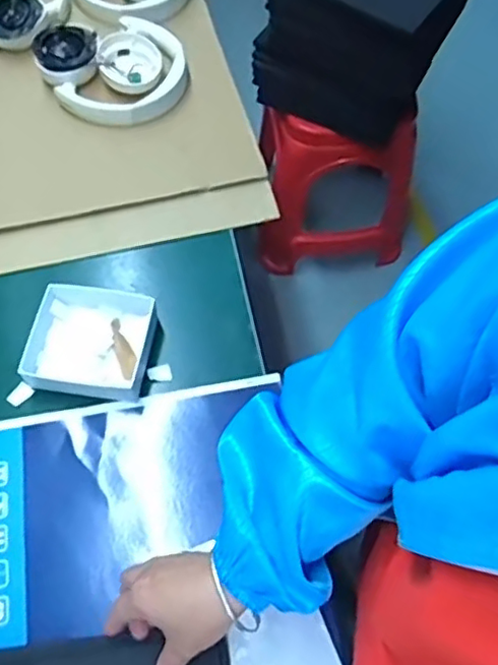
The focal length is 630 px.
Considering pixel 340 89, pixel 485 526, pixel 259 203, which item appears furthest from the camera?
pixel 340 89

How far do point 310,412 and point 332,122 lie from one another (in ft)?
2.939

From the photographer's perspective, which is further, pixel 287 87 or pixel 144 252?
pixel 287 87

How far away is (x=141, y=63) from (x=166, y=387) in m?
0.423

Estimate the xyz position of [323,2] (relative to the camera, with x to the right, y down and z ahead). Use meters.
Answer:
(0.115, -0.510, 0.953)

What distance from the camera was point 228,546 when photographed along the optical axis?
1.309ft

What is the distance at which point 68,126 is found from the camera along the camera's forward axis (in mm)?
797

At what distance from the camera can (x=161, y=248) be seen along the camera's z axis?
66.3 cm

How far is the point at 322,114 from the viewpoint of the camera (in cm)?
115.7

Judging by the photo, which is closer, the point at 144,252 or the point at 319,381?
the point at 319,381

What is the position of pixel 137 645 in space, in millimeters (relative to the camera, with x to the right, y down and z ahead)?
(-81, 227, 469)

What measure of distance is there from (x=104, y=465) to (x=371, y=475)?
0.909 ft

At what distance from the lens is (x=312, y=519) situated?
38.5cm

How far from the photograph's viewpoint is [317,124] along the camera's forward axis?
1.179 meters

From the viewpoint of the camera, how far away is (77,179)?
2.641 ft

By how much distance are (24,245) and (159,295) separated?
0.511ft

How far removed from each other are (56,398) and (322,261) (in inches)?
40.42

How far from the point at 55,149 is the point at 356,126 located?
0.600 metres

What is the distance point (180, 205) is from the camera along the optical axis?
68.1 cm

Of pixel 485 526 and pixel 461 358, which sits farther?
pixel 461 358

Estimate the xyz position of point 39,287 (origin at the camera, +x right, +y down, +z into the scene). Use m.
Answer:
(-0.216, -0.047, 0.639)

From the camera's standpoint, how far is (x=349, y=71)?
1.063 m

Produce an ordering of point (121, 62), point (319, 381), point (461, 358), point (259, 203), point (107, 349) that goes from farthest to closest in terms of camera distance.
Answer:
point (121, 62)
point (259, 203)
point (107, 349)
point (319, 381)
point (461, 358)
